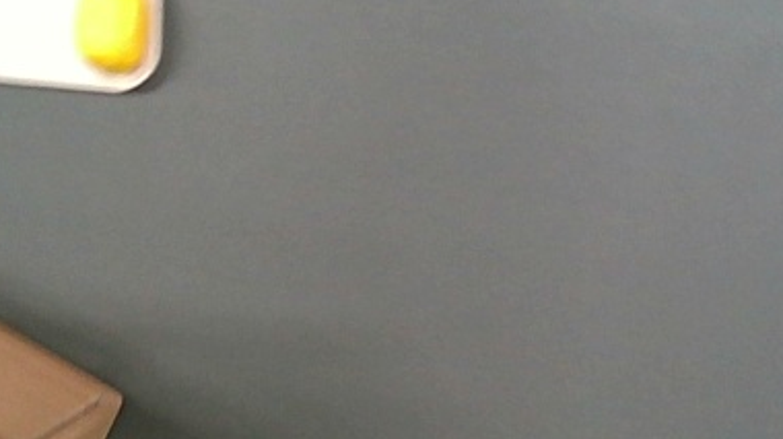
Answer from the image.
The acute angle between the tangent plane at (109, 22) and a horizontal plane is 6 deg.
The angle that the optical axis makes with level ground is 78 deg.
